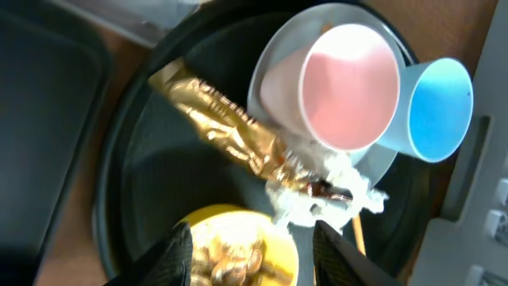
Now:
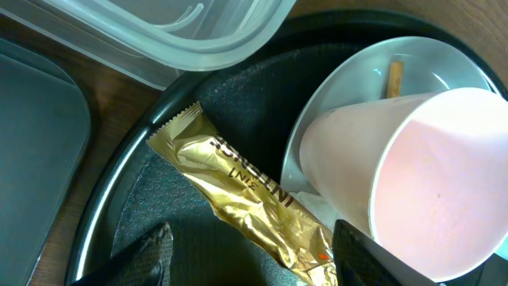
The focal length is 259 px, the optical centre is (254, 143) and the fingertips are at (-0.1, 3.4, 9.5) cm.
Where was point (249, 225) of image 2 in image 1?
[227, 146]
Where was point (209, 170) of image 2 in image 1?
[194, 104]
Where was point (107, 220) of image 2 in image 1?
[118, 152]
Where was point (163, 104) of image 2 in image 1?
[156, 56]
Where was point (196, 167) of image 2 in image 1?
[185, 101]
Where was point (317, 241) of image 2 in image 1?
[276, 149]
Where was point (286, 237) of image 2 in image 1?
[255, 151]
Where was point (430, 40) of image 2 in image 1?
[348, 6]
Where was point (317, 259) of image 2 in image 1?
[277, 161]
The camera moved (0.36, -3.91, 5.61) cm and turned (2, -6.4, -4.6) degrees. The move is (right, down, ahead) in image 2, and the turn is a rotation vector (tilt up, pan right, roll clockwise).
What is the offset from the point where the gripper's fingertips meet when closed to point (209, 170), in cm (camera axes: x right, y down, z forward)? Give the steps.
In image 1: (194, 104)
Lens distortion: small
Without the rotation = (194, 104) rotated by (-2, 6.4, 4.6) degrees = (227, 110)
Shift in y = 110 - 170 = -60 px
Pixels from centre = 110 - 143 = -33 px
Depth = (focal length * move down - pixels from centre * move ahead) / shift = (259 * (-3.91) - (-33) * 5.61) / (-60) = (-1012.69 - (-185.13)) / (-60) = -827.56 / (-60) = 13.8 cm
Right of the camera = (x - centre x) * depth / focal length = (209 - 254) * 13.8 / 259 = -2.4 cm
Down from the camera = (y - centre y) * depth / focal length = (170 - 143) * 13.8 / 259 = 1.4 cm
Offset = (right, down, depth) - fingertips = (-2.4, 1.4, 13.8) - (-0.1, 3.4, 9.5) = (-2.3, -2.0, 4.3) cm
Between the fingers? no
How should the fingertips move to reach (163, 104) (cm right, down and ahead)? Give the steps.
In image 1: (156, 56)
Lens distortion: small
Without the rotation = (156, 56) rotated by (-2, 6.4, 4.6) degrees = (195, 63)
Shift in y = 63 - 104 = -41 px
Pixels from centre = 63 - 143 = -80 px
Depth = (focal length * move down - pixels from centre * move ahead) / shift = (259 * (-3.91) - (-80) * 5.61) / (-41) = (-1012.69 - (-448.8)) / (-41) = -563.89 / (-41) = 13.8 cm
Right of the camera = (x - centre x) * depth / focal length = (163 - 254) * 13.8 / 259 = -4.8 cm
Down from the camera = (y - centre y) * depth / focal length = (104 - 143) * 13.8 / 259 = -2.1 cm
Offset = (right, down, depth) - fingertips = (-4.8, -2.1, 13.8) - (-0.1, 3.4, 9.5) = (-4.7, -5.5, 4.3) cm
Between the fingers? no
